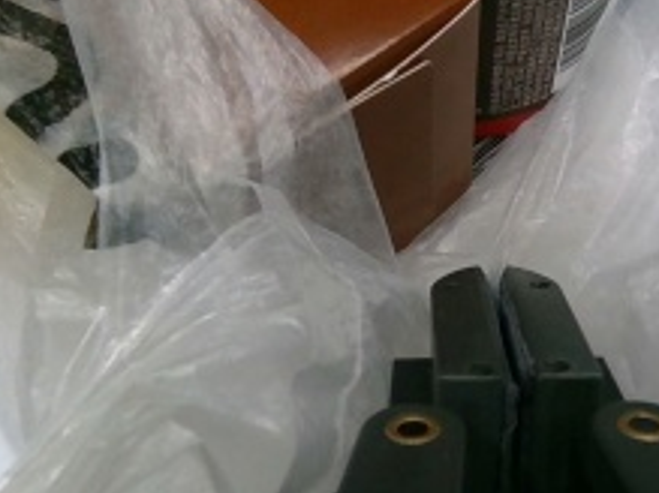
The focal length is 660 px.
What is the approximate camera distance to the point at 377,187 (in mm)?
93

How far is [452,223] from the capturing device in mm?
122

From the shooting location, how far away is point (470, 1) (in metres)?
0.10

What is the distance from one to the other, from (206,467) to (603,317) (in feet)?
0.23

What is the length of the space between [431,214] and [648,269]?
0.04m

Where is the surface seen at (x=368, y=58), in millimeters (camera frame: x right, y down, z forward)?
(5, -23, 81)

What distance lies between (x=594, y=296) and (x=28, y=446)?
0.09 metres

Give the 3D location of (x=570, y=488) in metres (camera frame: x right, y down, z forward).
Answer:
(0.028, 0.028, 0.071)

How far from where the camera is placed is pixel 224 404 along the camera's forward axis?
0.10m

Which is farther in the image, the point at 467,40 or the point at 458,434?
the point at 467,40

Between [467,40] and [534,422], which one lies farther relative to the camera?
[467,40]

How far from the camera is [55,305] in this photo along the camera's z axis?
4.44 inches

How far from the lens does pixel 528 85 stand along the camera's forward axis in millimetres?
132

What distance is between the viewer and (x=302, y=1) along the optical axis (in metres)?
0.10

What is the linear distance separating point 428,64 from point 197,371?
5.7 cm

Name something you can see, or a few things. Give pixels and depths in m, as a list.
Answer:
- brown box (353, 19): 0.097 m

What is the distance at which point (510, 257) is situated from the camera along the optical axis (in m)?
0.11

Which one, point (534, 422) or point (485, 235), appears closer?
point (534, 422)
